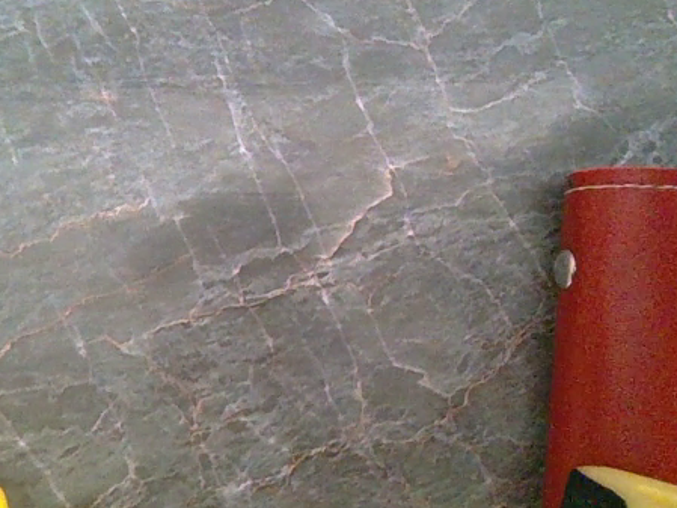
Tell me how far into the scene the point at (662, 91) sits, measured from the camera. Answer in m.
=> 0.115 m
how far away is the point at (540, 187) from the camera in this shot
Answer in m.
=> 0.111 m
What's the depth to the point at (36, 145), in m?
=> 0.093 m
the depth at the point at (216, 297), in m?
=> 0.099 m
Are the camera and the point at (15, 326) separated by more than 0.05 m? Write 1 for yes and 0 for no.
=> 1
